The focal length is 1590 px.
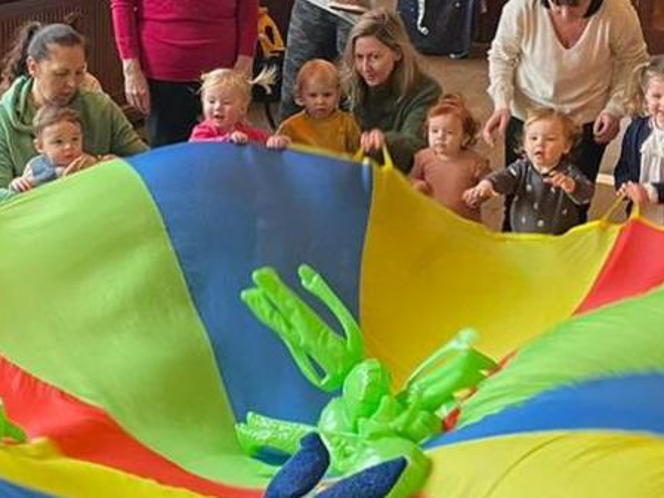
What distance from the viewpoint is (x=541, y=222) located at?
419cm

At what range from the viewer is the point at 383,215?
12.0 feet

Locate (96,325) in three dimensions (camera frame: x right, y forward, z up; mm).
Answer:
(-487, 3277, -160)

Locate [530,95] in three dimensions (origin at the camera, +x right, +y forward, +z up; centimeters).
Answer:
(57, 458, 44)

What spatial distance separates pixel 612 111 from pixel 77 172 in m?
1.61

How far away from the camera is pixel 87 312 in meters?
3.30

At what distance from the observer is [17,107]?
4111 millimetres

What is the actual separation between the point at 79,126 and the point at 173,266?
0.71 m

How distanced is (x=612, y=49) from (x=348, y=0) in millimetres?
1316

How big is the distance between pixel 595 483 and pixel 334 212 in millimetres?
1383

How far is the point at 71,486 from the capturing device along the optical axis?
2556mm

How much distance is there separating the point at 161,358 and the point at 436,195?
49.6 inches

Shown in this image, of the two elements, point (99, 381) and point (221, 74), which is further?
point (221, 74)

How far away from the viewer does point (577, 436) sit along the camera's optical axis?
2.51 m

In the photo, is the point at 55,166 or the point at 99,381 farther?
the point at 55,166

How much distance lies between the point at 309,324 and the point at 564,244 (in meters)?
0.75

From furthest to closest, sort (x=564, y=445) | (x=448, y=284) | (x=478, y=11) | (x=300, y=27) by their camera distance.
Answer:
1. (x=478, y=11)
2. (x=300, y=27)
3. (x=448, y=284)
4. (x=564, y=445)

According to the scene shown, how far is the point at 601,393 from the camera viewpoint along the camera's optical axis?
2.66 meters

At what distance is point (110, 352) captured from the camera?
3.22 metres

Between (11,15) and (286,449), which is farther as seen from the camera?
(11,15)

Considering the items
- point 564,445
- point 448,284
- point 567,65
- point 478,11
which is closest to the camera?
point 564,445

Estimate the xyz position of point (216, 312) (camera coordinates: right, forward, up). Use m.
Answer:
(-0.24, 3.36, -0.14)

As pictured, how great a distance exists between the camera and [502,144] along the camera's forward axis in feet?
18.0
